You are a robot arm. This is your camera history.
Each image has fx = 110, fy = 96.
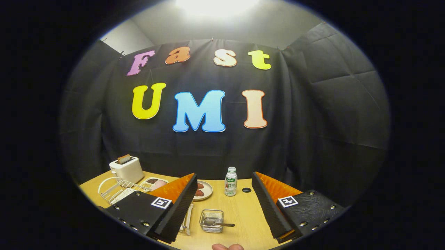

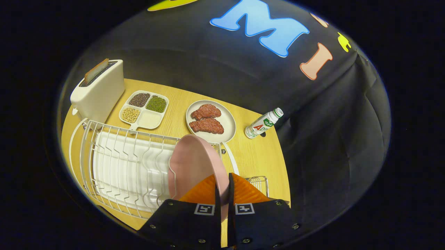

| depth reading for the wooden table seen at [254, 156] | 463 mm. |
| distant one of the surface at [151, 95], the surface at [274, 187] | The surface at [274, 187]. |
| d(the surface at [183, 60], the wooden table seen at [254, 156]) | 547 mm. |
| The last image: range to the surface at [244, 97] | 586 mm. |
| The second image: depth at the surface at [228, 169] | 370 mm. |
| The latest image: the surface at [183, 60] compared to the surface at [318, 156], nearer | The surface at [183, 60]. |
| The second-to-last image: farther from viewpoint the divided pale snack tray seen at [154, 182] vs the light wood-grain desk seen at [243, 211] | The divided pale snack tray. |
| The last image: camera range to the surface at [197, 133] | 381 mm. |
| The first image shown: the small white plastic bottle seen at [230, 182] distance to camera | 484 mm. |
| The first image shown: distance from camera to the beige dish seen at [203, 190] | 547 mm. |
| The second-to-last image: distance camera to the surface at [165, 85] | 684 mm. |
